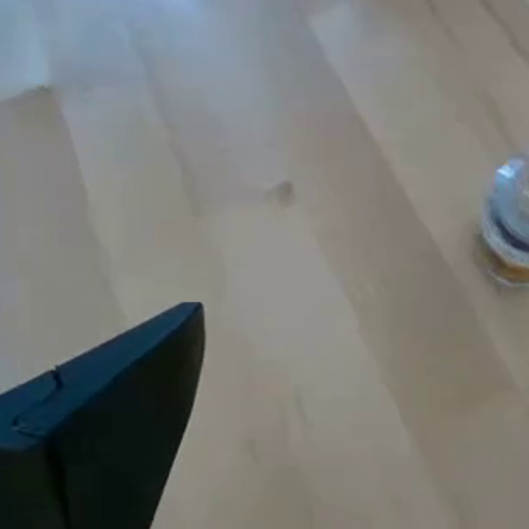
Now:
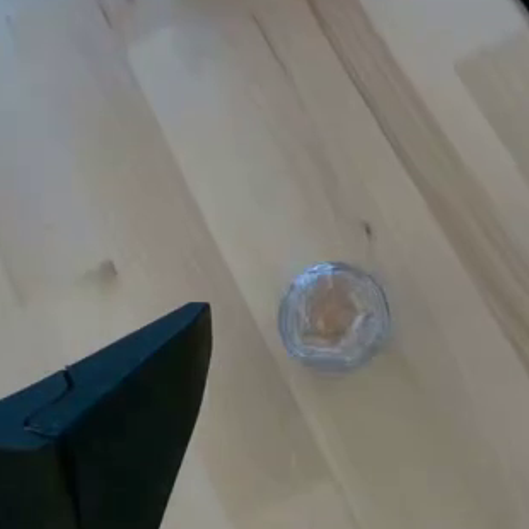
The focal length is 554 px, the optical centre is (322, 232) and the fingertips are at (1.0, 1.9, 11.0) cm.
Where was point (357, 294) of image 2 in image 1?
out of view
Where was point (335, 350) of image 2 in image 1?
out of view
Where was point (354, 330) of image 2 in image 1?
out of view
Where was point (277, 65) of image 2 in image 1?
[444, 32]
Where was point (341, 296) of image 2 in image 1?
out of view
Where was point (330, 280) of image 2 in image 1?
out of view
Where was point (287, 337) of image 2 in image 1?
[501, 220]
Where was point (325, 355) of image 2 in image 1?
out of view
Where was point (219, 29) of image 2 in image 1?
[390, 3]
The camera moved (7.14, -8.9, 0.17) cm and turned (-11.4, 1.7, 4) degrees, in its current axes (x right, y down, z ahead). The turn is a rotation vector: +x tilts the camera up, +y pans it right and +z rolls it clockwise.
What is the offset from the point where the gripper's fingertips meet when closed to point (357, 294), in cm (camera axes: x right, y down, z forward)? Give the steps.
Match in image 1: out of view, so can't triangulate
Estimated depth ≈ 19.2 cm
Right of the camera = (x - centre x) * depth / focal length = (357 - 322) * 19.2 / 554 = 1.2 cm
Down from the camera = (y - centre y) * depth / focal length = (294 - 232) * 19.2 / 554 = 2.1 cm
Offset = (right, down, depth) - fingertips = (1.2, 2.1, 19.2) - (1.0, 1.9, 11.0) = (0.2, 0.2, 8.2) cm
Between the fingers? no
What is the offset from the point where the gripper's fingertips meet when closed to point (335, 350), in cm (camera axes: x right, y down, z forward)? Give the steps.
Match in image 1: out of view, so can't triangulate
Estimated depth ≈ 18.9 cm
Right of the camera = (x - centre x) * depth / focal length = (335 - 322) * 18.9 / 554 = 0.4 cm
Down from the camera = (y - centre y) * depth / focal length = (350 - 232) * 18.9 / 554 = 4.0 cm
Offset = (right, down, depth) - fingertips = (0.4, 4.0, 18.9) - (1.0, 1.9, 11.0) = (-0.6, 2.1, 7.9) cm
Between the fingers? no
